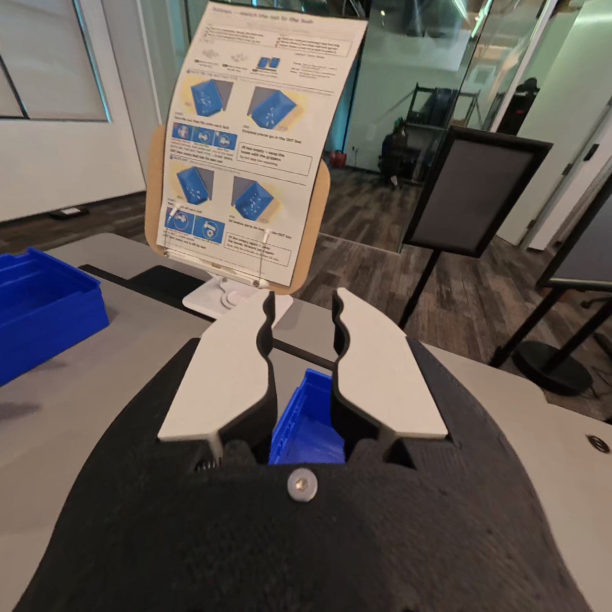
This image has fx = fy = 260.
Q1. Tell me the distance between the wooden stand at (322, 198) and the spot at pixel (97, 127). Round it.
A1. 11 feet

Q2. Where along the depth axis is the spot at pixel (97, 127), counting from the camera? Round it.
A2. 8 feet

Q3. What distance is the sign stand at (477, 192) from the camera at? Round it.
A3. 2 feet

Q4. What's the distance to the spot at pixel (531, 30) from the camera position? Round it.
A4. 12 feet

